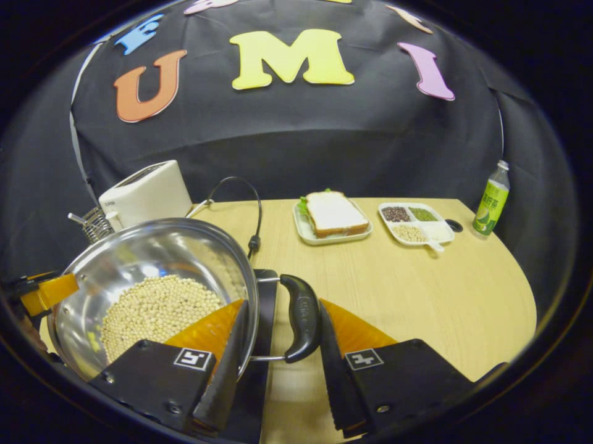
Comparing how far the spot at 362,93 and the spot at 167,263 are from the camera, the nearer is the spot at 167,263.
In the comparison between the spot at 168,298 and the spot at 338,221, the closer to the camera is the spot at 168,298.
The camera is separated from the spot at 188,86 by 405 millimetres.
